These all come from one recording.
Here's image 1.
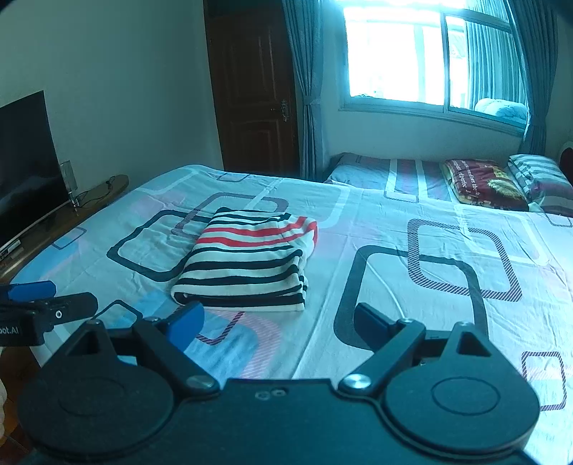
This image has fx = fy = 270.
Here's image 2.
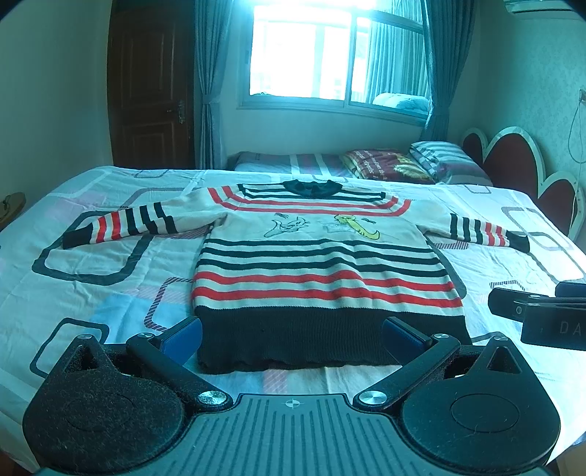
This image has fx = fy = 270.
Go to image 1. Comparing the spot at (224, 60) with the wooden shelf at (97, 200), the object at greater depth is the spot at (224, 60).
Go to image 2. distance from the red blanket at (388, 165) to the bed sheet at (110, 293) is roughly 1.70 meters
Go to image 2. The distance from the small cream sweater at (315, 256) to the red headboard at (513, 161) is 1.96 meters.
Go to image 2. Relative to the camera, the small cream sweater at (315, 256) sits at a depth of 0.47 meters.
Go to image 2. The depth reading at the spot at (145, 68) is 1.57 meters.
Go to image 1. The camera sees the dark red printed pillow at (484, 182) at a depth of 1.21 meters.
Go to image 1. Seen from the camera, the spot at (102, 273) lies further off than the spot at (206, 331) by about 0.12 meters.
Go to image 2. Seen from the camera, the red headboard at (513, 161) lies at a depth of 1.41 meters.
